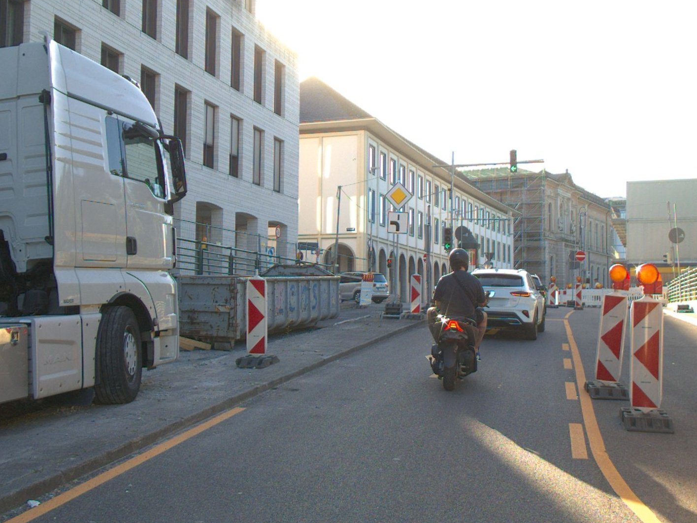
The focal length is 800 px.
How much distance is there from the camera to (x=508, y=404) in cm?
884

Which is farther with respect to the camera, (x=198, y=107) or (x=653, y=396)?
(x=198, y=107)

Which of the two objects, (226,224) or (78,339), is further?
(226,224)

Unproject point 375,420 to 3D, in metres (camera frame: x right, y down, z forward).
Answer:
(0.26, 1.49, 7.82)

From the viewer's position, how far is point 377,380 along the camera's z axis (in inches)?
418

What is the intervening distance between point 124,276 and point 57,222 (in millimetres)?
1239

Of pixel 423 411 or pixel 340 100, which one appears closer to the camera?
pixel 423 411

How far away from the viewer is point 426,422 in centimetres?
782

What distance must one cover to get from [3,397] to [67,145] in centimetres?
232

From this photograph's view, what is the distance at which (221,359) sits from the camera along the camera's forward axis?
12.0 meters

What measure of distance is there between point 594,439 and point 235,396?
367 centimetres

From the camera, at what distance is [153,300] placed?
870 cm

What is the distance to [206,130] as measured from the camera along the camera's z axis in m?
32.7

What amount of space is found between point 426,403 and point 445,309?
64.1 inches

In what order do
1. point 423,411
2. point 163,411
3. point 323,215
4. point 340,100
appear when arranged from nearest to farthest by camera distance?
point 163,411 < point 423,411 < point 323,215 < point 340,100

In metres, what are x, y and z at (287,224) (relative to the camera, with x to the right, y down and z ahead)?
(-3.08, -1.83, 40.46)

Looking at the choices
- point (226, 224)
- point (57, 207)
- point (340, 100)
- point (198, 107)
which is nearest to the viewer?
point (57, 207)

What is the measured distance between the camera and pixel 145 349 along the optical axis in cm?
876

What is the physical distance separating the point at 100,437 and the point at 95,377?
1197 mm

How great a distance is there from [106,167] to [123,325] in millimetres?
1520

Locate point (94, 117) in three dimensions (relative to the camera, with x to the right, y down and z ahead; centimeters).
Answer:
(-254, -137, 791)

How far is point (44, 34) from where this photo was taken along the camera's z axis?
23.7ft

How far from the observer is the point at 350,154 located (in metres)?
53.8
